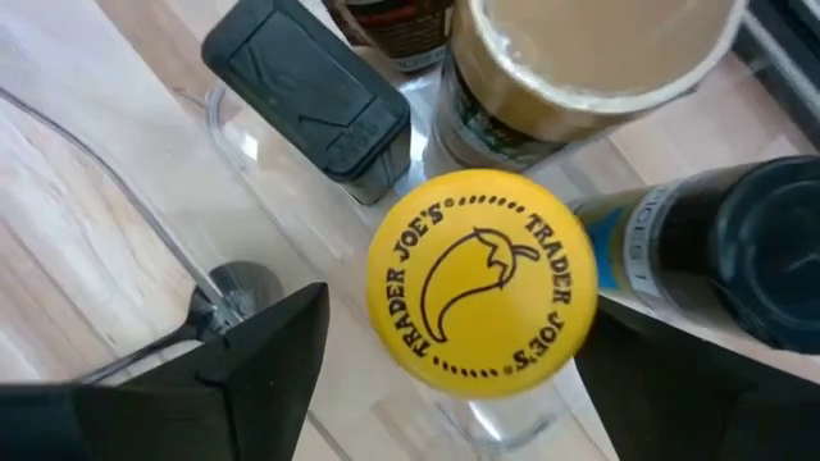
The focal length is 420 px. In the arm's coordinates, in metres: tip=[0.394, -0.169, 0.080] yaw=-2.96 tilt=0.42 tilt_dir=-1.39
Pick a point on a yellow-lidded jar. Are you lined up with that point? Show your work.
Yellow-lidded jar: at (483, 277)
Going straight down, the gripper lands at: (449, 302)
Error right in the picture ≈ 0.004 m
Error up in the picture ≈ 0.007 m
Picture right, in the arm's axes = (cos(yaw), sin(yaw)) = (cos(-2.96), sin(-2.96)) = (-0.984, -0.181)
Picture up, in the arm's axes = (-sin(yaw), cos(yaw)) = (0.181, -0.984)
Move = error right · picture right + error up · picture up = 0.004 · (-0.984, -0.181) + 0.007 · (0.181, -0.984) = (-0.003, -0.008) m
New position = tip + move = (0.394, -0.169) + (-0.003, -0.008) = (0.391, -0.177) m
Distance to move = √((-0.003)² + (-0.008)²) = 0.009 m
Lined up (within 0.02 m)? 0.009 < 0.02, so yes
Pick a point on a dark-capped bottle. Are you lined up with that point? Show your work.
Dark-capped bottle: at (751, 243)
Going straight down, the gripper lands at: (449, 302)
Error right in the picture ≈ 0.066 m
Error up in the picture ≈ 0.014 m
Picture right, in the arm's axes = (cos(yaw), sin(yaw)) = (cos(-2.96), sin(-2.96)) = (-0.984, -0.181)
Picture up, in the arm's axes = (-sin(yaw), cos(yaw)) = (0.181, -0.984)
Move = error right · picture right + error up · picture up = 0.066 · (-0.984, -0.181) + 0.014 · (0.181, -0.984) = (-0.062, -0.026) m
New position = tip + move = (0.394, -0.169) + (-0.062, -0.026) = (0.332, -0.195) m
Distance to move = √((-0.062)² + (-0.026)²) = 0.067 m
Lined up (within 0.02 m)? 0.067 ≥ 0.02, so no
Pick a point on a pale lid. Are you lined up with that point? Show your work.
Pale lid: at (592, 51)
Going straight down, the gripper lands at: (449, 302)
Error right in the picture ≈ 0.027 m
Error up in the picture ≈ 0.054 m
Picture right, in the arm's axes = (cos(yaw), sin(yaw)) = (cos(-2.96), sin(-2.96)) = (-0.984, -0.181)
Picture up, in the arm's axes = (-sin(yaw), cos(yaw)) = (0.181, -0.984)
Move = error right · picture right + error up · picture up = 0.027 · (-0.984, -0.181) + 0.054 · (0.181, -0.984) = (-0.017, -0.058) m
New position = tip + move = (0.394, -0.169) + (-0.017, -0.058) = (0.377, -0.227) m
Distance to move = √((-0.017)² + (-0.058)²) = 0.060 m
Lined up (within 0.02 m)? 0.060 ≥ 0.02, so no
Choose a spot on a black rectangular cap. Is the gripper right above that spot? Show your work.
Black rectangular cap: at (308, 94)
Going straight down, the gripper lands at: (449, 302)
Error right in the picture ≈ -0.038 m
Error up in the picture ≈ 0.056 m
Picture right, in the arm's axes = (cos(yaw), sin(yaw)) = (cos(-2.96), sin(-2.96)) = (-0.984, -0.181)
Picture up, in the arm's axes = (-sin(yaw), cos(yaw)) = (0.181, -0.984)
Move = error right · picture right + error up · picture up = -0.038 · (-0.984, -0.181) + 0.056 · (0.181, -0.984) = (0.048, -0.048) m
New position = tip + move = (0.394, -0.169) + (0.048, -0.048) = (0.442, -0.217) m
Distance to move = √(0.048² + (-0.048)²) = 0.068 m
Lined up (within 0.02 m)? 0.068 ≥ 0.02, so no
